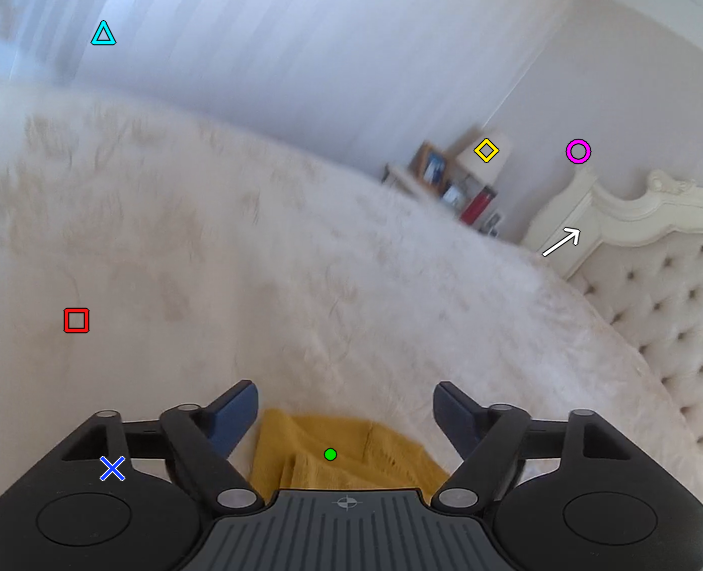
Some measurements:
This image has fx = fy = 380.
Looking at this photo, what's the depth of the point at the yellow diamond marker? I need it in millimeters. 1478
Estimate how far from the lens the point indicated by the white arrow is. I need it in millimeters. 1310
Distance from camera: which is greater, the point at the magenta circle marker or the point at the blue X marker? point at the magenta circle marker
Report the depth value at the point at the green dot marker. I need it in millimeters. 223
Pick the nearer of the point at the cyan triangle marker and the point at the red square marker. point at the red square marker
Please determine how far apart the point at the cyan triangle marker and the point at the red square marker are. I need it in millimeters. 958
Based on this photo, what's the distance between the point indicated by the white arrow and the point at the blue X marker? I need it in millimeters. 1601
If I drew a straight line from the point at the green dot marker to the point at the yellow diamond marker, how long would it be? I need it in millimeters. 1554
